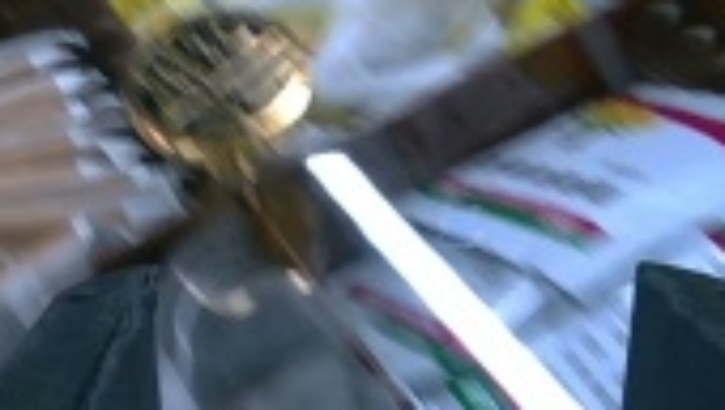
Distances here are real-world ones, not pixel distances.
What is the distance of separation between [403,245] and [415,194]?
1.9 centimetres

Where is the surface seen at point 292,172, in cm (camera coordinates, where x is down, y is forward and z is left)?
(-0.6, 19.4, 1.5)

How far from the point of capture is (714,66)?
0.23 m

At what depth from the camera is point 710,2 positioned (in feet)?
0.74

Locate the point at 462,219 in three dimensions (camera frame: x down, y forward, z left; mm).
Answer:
(3, 199, -21)

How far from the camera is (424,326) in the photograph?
0.18 m

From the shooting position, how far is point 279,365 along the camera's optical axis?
0.16 meters

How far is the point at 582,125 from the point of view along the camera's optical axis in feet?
0.74

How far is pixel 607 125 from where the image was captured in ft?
0.72

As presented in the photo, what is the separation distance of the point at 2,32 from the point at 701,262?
20.3 centimetres

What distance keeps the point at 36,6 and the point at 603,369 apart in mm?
192

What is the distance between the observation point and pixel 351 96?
208 mm

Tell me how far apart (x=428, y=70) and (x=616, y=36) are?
5.3cm

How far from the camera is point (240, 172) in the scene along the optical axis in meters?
0.19

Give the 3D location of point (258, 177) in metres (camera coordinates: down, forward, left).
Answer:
(-0.005, 0.192, 0.022)

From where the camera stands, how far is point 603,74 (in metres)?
0.23

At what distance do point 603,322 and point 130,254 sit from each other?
90 mm

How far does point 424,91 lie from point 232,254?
5.8cm
